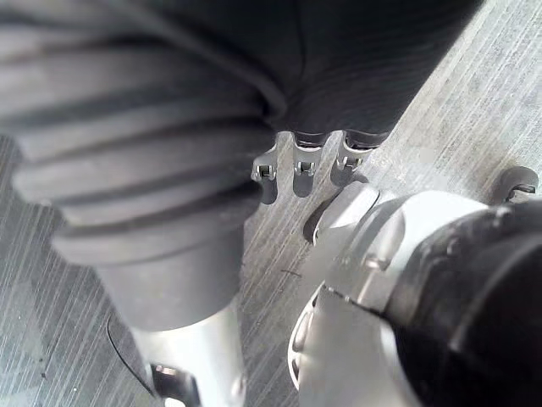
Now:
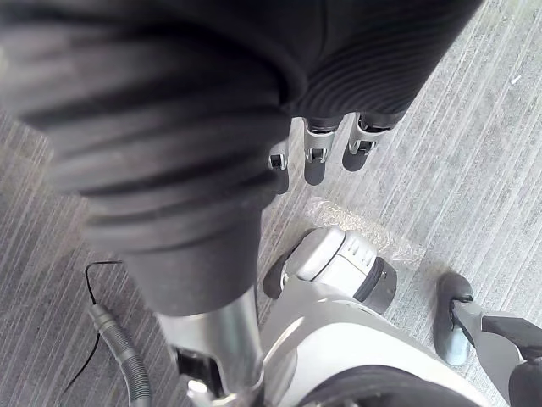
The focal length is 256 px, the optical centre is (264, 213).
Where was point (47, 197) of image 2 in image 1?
hidden
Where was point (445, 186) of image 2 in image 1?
[516, 128]
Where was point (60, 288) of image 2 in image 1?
hidden
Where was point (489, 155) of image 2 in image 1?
out of view
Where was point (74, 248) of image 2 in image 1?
hidden
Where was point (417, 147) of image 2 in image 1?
[493, 82]
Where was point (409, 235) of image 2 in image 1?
[466, 180]
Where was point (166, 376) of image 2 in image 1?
hidden
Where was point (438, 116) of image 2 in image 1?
[522, 46]
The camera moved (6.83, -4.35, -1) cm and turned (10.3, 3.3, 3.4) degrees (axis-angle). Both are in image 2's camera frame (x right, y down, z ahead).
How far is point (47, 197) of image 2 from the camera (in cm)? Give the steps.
Same point in image 1: hidden, so can't triangulate
Depth by eye ≈ 69.6 cm
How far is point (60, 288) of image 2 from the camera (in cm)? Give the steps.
Same point in image 1: hidden, so can't triangulate
Depth by eye ≈ 69.8 cm
